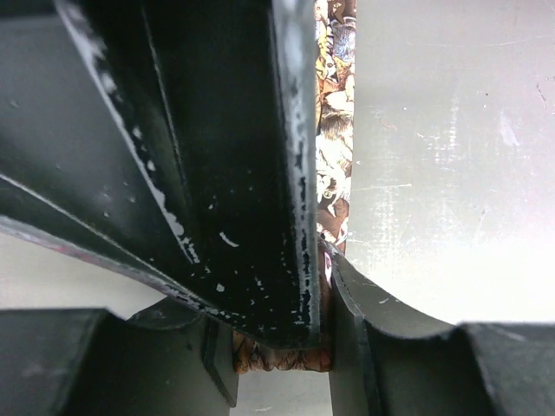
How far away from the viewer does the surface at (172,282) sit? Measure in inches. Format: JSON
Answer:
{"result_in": 2.5}
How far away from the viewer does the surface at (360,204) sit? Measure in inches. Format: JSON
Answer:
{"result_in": 5.9}
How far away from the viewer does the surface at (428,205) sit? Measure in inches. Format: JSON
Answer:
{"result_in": 5.9}
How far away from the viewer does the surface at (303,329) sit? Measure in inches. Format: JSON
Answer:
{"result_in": 3.1}
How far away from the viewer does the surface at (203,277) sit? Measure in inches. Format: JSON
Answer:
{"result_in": 2.6}
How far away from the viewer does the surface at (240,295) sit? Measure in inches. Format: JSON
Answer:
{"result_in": 2.8}
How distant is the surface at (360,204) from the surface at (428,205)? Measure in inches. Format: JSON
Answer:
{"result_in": 1.2}
